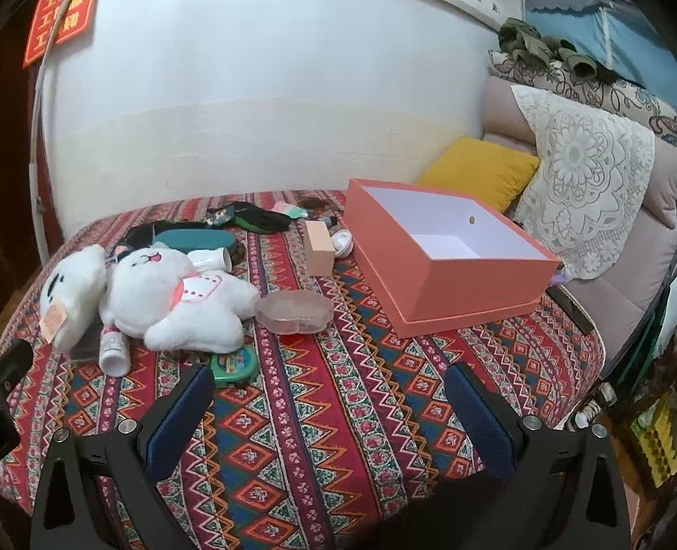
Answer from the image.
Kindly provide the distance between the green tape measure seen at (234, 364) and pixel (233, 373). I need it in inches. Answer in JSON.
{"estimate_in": 0.5}
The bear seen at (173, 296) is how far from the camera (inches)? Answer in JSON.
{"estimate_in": 11.2}
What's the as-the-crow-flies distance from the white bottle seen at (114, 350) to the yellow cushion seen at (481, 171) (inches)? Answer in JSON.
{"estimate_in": 44.2}
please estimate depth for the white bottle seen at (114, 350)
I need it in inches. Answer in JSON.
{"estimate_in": 9.4}
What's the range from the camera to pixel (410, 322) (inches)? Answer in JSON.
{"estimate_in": 14.5}
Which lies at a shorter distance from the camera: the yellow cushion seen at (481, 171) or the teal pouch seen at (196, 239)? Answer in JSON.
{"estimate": "teal pouch"}
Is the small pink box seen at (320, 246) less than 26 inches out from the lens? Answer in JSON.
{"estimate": true}
